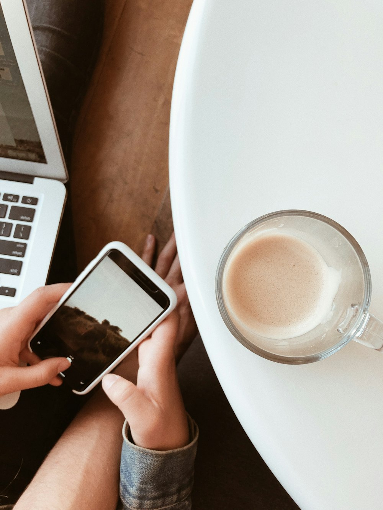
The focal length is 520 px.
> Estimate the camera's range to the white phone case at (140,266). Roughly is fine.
46 cm
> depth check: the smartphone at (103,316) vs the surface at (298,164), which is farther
the smartphone at (103,316)
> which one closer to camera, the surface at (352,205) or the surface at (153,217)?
the surface at (352,205)
